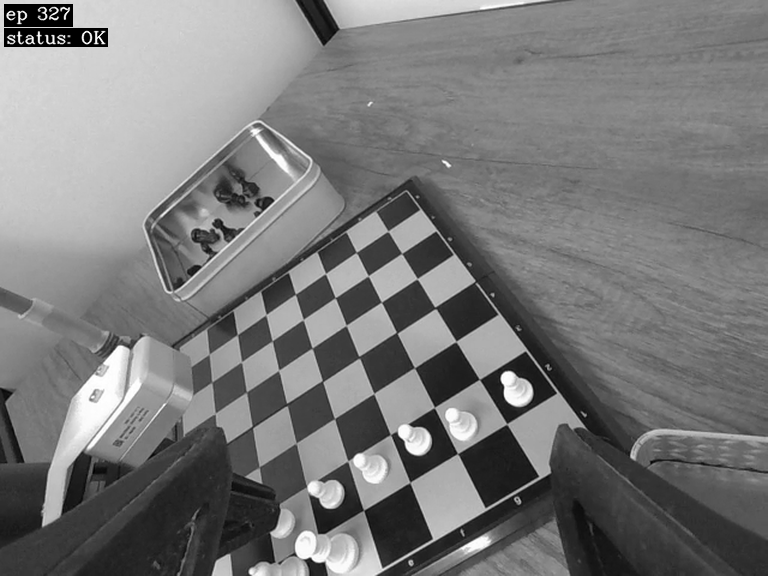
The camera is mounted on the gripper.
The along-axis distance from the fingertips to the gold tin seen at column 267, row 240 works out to 336 mm.
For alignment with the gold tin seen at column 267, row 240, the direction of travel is left.
